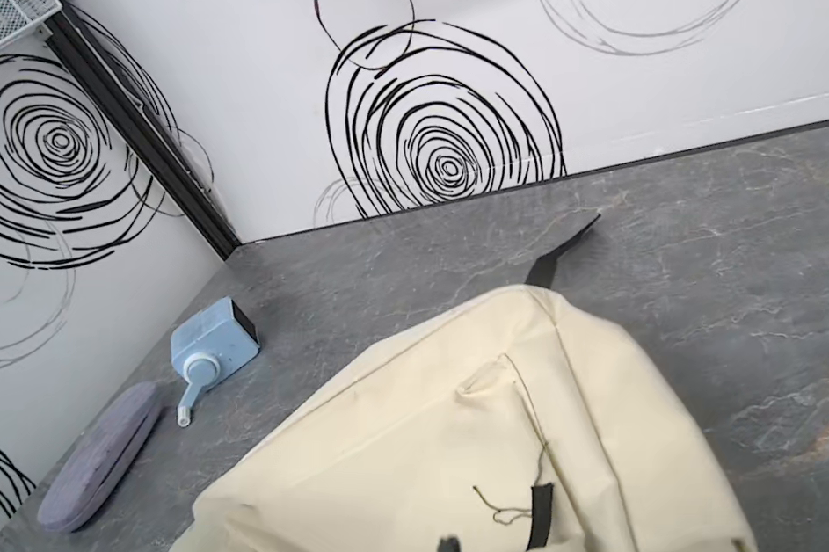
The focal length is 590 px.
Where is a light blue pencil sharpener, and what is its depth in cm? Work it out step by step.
Position in the image: (216, 342)
Edges: (174, 332), (223, 380)
Span in pixels = √((223 − 174)² + (380 − 332)²) = 69 px
Physical span ≈ 7.2 cm
Depth = focal length × physical span / span in pixels = 590 × 7.2 / 69 = 61.6 cm
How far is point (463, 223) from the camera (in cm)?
65.5
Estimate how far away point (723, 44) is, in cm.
52.9
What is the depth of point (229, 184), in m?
0.907
